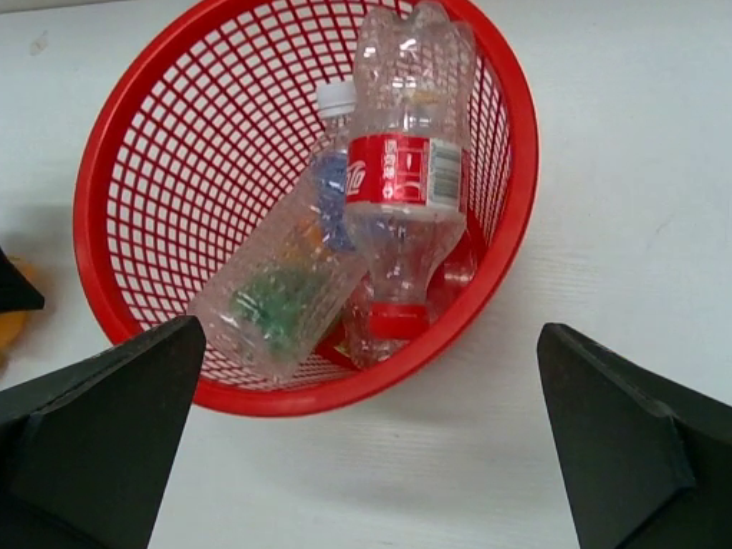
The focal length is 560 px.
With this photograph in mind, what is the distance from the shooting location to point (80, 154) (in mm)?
637

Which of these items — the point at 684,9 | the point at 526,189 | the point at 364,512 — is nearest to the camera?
the point at 526,189

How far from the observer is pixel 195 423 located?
20.02 inches

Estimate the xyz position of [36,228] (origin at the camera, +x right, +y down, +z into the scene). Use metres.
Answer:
(-0.359, -0.050, 0.625)

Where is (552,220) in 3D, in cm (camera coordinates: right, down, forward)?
(15.8, -4.6, 46.6)

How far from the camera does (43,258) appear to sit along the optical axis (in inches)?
24.05

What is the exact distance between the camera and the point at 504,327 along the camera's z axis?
1.488 ft

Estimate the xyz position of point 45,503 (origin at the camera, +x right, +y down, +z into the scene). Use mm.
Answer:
(-49, 35, 87)

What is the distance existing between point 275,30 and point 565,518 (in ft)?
1.308

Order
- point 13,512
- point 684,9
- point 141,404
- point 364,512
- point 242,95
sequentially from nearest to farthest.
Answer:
point 13,512 < point 141,404 < point 242,95 < point 364,512 < point 684,9

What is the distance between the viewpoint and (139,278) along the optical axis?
353mm

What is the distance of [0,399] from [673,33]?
0.562 metres

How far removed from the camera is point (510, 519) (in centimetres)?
41.4

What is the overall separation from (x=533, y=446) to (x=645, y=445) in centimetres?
36.3

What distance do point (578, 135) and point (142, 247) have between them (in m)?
0.363

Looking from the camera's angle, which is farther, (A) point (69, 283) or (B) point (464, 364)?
(A) point (69, 283)

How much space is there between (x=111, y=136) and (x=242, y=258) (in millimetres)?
124

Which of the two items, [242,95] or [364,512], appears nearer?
[242,95]

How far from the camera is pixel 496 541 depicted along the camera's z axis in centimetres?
41.3

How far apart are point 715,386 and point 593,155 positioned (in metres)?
0.208

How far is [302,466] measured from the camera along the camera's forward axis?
0.470 m

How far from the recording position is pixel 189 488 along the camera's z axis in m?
0.494

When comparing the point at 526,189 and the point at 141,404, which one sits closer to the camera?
the point at 141,404
